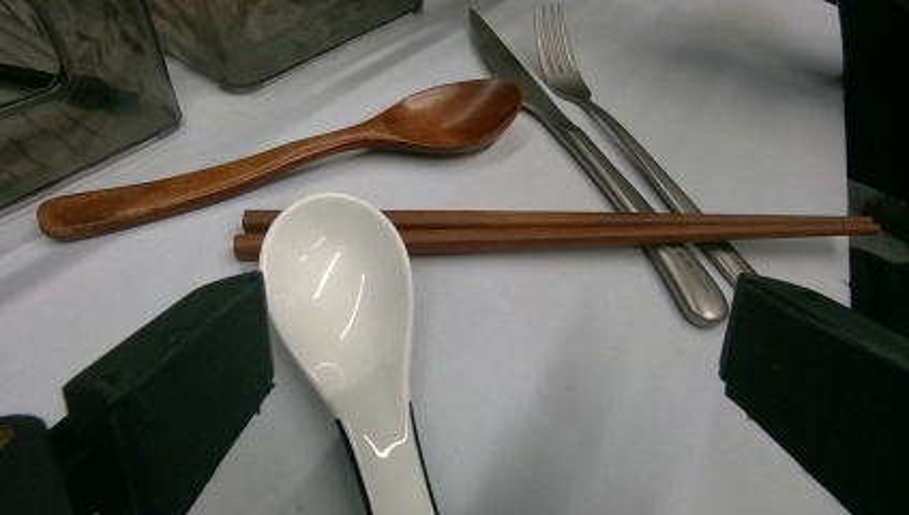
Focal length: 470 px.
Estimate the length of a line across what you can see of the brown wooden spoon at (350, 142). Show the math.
True size ≈ 17.9 cm
Edges: (37, 213), (520, 104)
Size in the image = √((520 − 37)² + (213 − 104)²) = 495 px
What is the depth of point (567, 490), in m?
0.121
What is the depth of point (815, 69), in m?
0.336
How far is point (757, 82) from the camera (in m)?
0.307
